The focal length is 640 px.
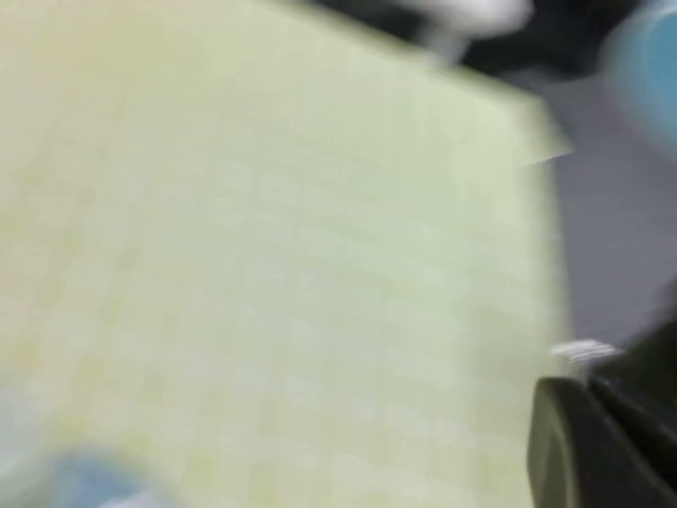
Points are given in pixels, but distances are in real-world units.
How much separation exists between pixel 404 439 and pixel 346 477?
0.057m

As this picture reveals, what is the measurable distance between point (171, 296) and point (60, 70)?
0.829ft

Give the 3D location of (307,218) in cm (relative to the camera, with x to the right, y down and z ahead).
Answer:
(-3.0, -3.8, 58.3)

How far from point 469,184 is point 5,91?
447mm

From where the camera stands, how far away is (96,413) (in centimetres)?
42.3

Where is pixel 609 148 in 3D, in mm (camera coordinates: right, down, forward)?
(998, -414, 2406)

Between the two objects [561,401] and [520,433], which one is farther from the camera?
[520,433]

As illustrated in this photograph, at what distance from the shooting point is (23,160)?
0.516 metres

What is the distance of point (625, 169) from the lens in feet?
7.766

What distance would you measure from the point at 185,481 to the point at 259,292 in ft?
0.519

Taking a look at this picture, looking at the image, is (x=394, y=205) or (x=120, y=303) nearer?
(x=120, y=303)

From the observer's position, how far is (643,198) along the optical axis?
7.546 ft

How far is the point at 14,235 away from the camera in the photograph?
0.479 m

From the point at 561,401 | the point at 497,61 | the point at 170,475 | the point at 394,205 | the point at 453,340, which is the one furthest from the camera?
the point at 497,61

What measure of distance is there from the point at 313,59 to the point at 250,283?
1.038 feet

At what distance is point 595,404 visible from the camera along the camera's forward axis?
0.099m

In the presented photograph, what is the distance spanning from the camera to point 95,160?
21.27 inches

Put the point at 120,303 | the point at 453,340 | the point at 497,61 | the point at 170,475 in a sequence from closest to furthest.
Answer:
the point at 170,475, the point at 120,303, the point at 453,340, the point at 497,61

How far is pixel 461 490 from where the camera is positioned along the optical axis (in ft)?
1.568

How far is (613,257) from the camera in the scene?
2.048 meters

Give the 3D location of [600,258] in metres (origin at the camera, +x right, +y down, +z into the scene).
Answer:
(0.812, -0.005, 2.026)

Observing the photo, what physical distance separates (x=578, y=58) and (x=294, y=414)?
1787 millimetres

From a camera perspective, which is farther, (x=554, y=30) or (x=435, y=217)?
(x=554, y=30)
